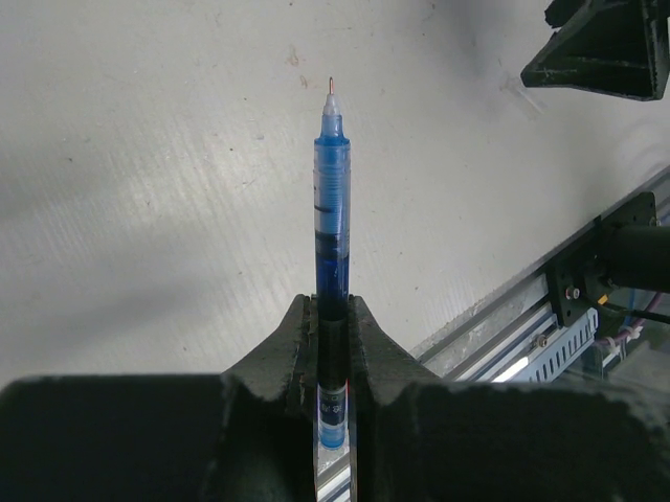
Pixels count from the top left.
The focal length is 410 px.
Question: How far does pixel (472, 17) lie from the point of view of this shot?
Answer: About 11.3 in from the camera.

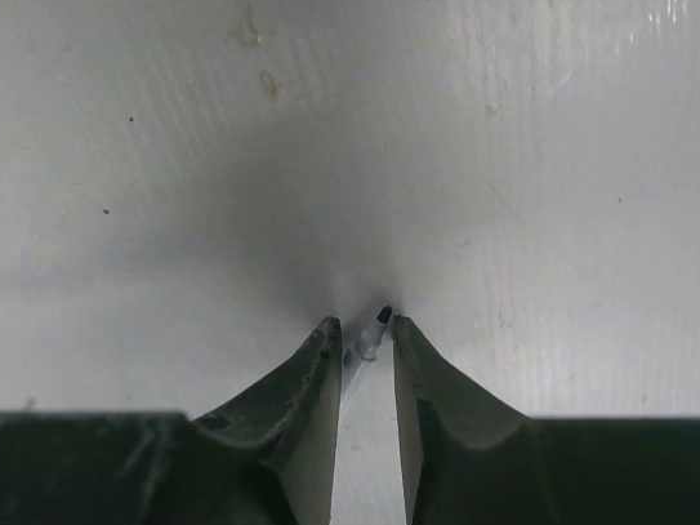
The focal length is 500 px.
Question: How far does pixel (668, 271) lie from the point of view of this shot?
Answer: About 5.5 in from the camera.

